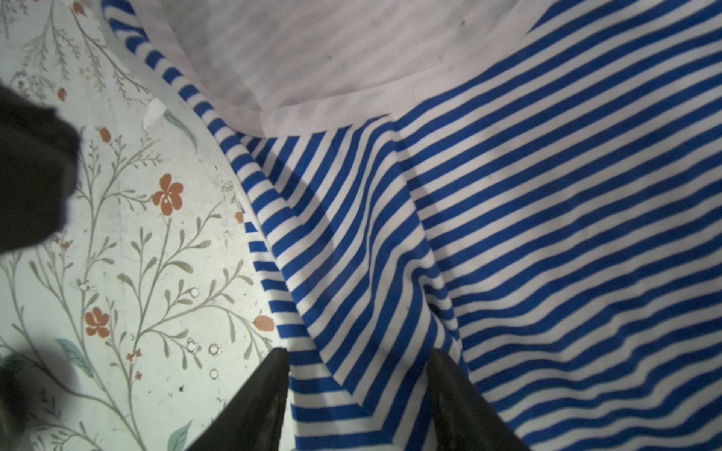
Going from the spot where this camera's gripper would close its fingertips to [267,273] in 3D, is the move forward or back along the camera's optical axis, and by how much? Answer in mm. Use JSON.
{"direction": "forward", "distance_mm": 29}

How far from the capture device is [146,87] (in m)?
0.14

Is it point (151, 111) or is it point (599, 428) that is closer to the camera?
point (599, 428)

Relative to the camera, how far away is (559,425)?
0.11 m

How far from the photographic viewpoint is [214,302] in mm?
133

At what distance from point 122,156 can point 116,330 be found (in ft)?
0.29

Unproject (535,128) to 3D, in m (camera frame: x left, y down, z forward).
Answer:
(-0.080, -0.039, 0.113)

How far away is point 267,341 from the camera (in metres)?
0.13

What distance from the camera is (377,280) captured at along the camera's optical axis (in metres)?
0.11

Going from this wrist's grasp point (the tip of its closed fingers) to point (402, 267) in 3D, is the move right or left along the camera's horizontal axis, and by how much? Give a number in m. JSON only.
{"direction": "right", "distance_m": 0.018}

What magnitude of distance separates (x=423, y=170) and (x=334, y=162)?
4.3 cm

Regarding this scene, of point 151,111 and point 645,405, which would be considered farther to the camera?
point 151,111

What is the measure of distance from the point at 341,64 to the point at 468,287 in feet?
0.39

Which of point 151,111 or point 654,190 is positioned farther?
point 151,111

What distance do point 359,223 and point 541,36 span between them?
0.374ft

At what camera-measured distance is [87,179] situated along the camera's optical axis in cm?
14.3

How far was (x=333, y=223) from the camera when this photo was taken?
12.1 cm

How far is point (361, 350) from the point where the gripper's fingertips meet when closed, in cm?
1.0

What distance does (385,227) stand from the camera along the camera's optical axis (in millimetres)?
112

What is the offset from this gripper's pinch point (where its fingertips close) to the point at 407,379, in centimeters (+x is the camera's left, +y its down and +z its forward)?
(-1.9, 0.7, 0.3)

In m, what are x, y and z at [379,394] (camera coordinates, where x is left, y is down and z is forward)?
(-0.009, 0.063, 0.099)

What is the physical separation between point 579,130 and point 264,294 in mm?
164

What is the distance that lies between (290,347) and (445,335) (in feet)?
0.22

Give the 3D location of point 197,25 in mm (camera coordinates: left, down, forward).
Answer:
(87, -99, 136)

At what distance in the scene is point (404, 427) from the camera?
0.09 metres
